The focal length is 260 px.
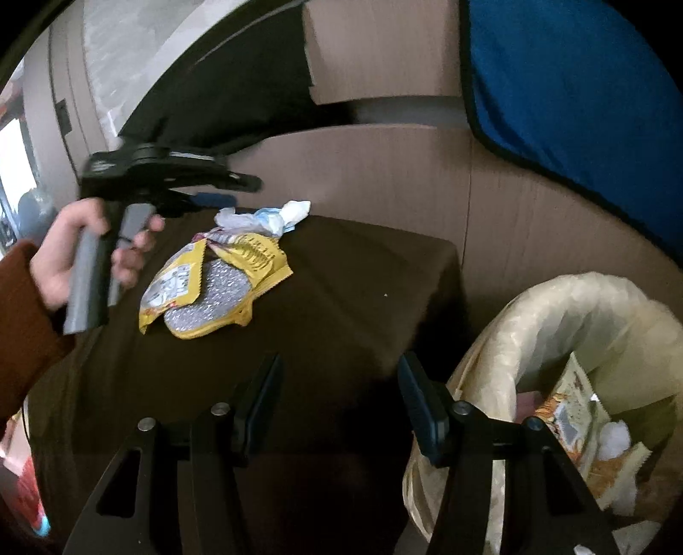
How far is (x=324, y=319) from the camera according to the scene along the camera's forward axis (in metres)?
0.199

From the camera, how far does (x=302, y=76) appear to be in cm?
19.6

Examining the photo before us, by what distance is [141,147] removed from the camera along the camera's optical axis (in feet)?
0.440

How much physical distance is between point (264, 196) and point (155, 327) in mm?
246

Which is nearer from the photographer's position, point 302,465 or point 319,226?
point 302,465

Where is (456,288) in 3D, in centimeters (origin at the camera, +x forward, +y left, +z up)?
(25.2, -12.0, 0.1)

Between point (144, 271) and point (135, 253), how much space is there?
200 mm

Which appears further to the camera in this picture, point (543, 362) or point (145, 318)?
point (145, 318)

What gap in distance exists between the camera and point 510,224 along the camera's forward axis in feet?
0.660

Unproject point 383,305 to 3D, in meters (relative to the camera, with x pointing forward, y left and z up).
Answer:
(0.201, -0.034, -0.012)

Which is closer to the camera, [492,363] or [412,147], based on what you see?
[492,363]

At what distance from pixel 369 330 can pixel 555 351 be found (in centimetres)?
14.0

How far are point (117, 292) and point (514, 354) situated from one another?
0.902ft

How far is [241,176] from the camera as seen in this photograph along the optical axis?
22.5 centimetres

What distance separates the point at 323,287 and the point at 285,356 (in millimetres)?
72

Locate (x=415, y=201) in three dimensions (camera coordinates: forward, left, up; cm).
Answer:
(24.8, -7.6, 8.9)

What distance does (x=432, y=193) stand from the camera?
231mm

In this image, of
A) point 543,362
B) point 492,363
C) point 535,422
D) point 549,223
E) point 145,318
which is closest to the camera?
point 535,422

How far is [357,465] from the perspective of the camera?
0.118 m

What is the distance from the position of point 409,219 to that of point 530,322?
17.2 centimetres

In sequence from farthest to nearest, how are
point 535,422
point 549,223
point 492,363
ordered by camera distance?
point 549,223, point 492,363, point 535,422

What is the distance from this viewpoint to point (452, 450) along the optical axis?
2.45 inches

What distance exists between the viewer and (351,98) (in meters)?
0.205
